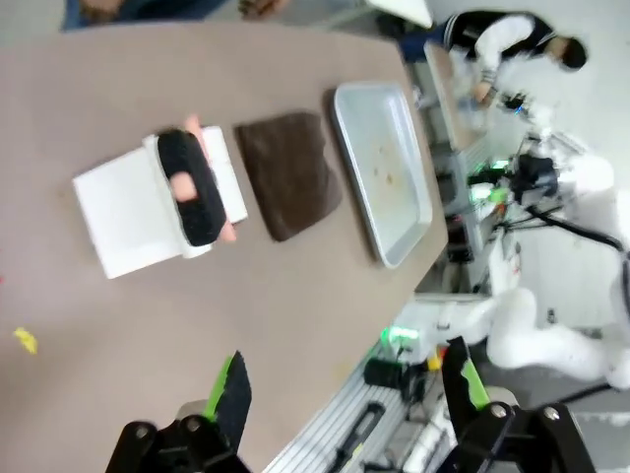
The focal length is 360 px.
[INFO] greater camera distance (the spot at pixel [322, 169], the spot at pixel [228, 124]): the spot at pixel [322, 169]
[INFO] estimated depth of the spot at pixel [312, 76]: 22.4 in
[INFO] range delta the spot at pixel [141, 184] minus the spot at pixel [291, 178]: -8.3 in
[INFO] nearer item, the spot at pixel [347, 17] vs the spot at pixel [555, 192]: the spot at pixel [555, 192]
